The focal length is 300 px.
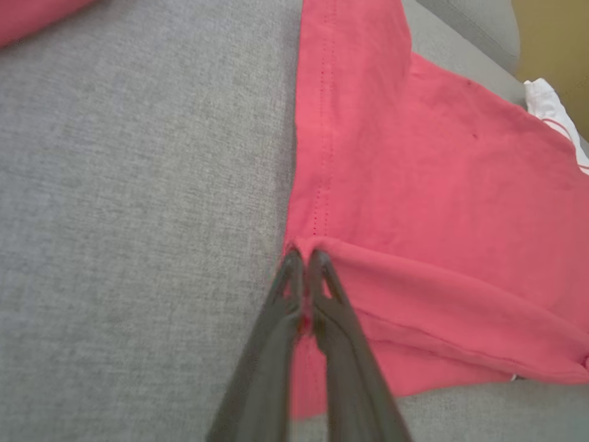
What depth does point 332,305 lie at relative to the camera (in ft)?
0.26

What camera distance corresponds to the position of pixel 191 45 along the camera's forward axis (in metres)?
0.14

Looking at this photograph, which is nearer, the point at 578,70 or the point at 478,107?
the point at 478,107

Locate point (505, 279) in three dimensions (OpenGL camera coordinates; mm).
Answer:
(133, -37, -180)

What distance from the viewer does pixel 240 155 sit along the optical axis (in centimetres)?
13.0

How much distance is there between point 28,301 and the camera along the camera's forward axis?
8.7cm

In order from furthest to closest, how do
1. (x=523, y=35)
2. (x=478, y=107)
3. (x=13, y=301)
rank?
(x=523, y=35) > (x=478, y=107) > (x=13, y=301)

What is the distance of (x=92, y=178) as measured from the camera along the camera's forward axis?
0.10 metres

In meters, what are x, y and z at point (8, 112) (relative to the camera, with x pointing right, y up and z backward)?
(-0.095, 0.036, -0.099)

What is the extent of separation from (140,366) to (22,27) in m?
0.12

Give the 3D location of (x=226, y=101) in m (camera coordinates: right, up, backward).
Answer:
(-0.030, 0.053, -0.135)

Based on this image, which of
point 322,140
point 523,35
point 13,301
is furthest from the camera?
point 523,35

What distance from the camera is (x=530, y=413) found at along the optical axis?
6.79 inches

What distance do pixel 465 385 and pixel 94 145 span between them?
20.4 cm

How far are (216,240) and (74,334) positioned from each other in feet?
0.17

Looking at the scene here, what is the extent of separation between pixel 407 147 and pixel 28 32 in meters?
0.18

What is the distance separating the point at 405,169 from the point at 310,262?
0.10 metres

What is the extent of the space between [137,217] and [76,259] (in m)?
0.02

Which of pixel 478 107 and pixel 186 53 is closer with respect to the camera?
pixel 186 53

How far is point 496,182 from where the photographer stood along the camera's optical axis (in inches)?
8.26

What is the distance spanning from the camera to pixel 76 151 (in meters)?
0.10

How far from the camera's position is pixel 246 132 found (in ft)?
0.44

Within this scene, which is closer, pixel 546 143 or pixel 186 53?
pixel 186 53
